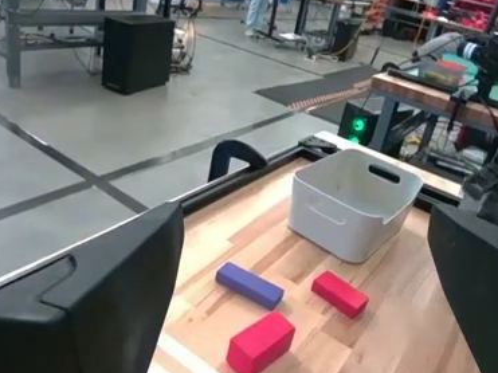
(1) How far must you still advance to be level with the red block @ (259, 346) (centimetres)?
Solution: 20.9 centimetres
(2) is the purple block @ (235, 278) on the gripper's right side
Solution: no
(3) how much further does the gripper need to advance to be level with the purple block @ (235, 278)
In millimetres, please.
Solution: 311 millimetres
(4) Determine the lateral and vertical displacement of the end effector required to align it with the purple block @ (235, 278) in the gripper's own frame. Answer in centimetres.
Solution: left: 5.6 centimetres; down: 24.5 centimetres
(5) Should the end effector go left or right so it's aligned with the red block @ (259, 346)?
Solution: left
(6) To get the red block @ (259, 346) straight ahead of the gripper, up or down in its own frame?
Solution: down
